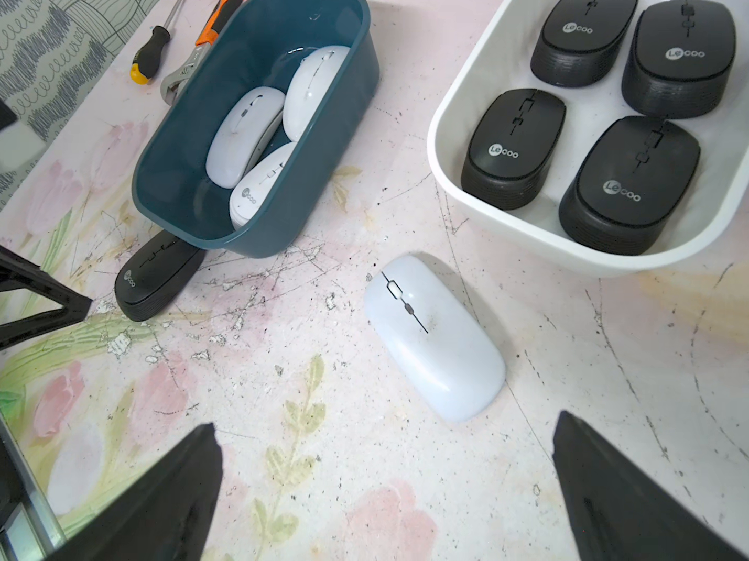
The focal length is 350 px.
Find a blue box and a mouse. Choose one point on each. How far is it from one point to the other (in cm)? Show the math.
Blue box: at (191, 151), depth ≈ 35.2 cm
Mouse: at (432, 334), depth ≈ 22.8 cm
Difference in the image plane ≈ 26.4 cm
Depth difference = 35.2 - 22.8 = 12.4 cm
Distance = sqrt(difference in the image plane^2 + depth difference^2) = sqrt(26.4^2 + 12.4^2) = 29.2 cm
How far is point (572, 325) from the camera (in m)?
0.227
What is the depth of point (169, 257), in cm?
32.7
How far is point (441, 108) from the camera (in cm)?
23.4
